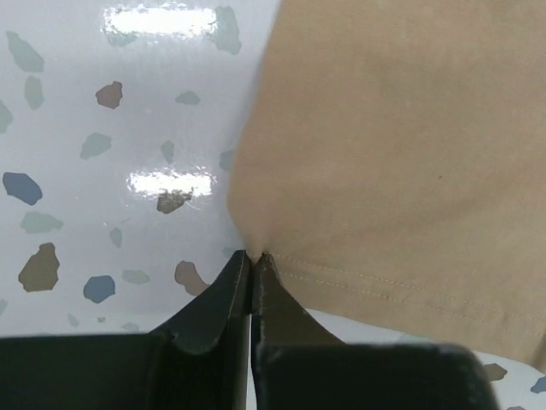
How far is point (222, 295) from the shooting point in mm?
99

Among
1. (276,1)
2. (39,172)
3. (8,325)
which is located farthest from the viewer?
(8,325)

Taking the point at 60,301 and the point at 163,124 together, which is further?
the point at 60,301

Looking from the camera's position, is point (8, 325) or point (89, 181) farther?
point (8, 325)

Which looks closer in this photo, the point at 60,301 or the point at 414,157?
the point at 414,157

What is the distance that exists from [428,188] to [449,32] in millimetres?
55

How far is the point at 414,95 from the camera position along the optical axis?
0.436ft

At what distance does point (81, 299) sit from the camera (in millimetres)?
164

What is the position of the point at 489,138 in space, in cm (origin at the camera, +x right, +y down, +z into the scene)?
(8.0, -2.5, 13.6)

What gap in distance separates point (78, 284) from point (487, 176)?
0.173 m

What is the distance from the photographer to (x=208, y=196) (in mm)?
148

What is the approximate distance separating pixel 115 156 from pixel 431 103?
11.9 centimetres

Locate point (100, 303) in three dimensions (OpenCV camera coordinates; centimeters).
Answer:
(-7.6, 4.3, 16.4)

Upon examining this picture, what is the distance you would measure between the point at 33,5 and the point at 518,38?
0.167m

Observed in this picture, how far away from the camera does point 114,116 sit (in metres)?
0.138

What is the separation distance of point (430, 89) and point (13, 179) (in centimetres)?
16.2

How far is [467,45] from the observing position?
128mm

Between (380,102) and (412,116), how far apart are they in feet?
0.043

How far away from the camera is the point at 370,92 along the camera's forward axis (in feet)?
0.437

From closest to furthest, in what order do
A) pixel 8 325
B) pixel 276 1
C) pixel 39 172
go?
pixel 276 1
pixel 39 172
pixel 8 325

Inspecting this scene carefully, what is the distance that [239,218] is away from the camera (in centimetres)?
15.0

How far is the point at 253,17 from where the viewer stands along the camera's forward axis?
4.98 inches

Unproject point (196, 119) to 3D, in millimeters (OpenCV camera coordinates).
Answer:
(-28, -31, 138)
